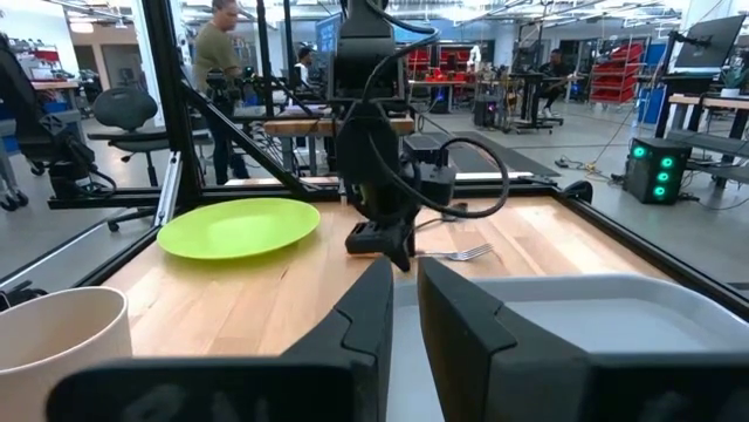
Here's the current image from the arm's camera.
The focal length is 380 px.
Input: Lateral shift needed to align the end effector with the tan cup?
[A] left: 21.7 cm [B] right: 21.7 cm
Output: A
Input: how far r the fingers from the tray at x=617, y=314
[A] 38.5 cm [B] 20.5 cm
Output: A
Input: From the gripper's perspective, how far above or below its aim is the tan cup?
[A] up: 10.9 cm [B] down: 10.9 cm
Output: B
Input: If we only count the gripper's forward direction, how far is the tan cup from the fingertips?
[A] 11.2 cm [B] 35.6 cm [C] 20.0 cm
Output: A
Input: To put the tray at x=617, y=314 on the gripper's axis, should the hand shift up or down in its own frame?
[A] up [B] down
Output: B
